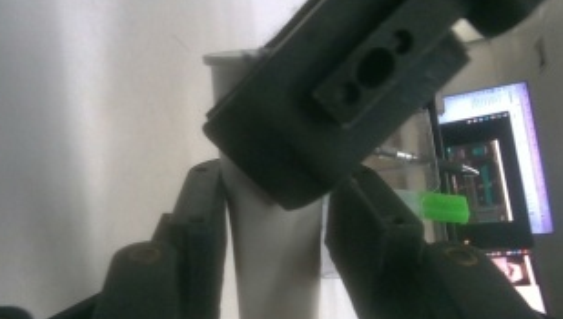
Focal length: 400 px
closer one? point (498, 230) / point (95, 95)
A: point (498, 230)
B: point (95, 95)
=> B
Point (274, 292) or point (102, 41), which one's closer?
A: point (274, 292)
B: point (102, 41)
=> A
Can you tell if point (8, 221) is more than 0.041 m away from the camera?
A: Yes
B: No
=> A
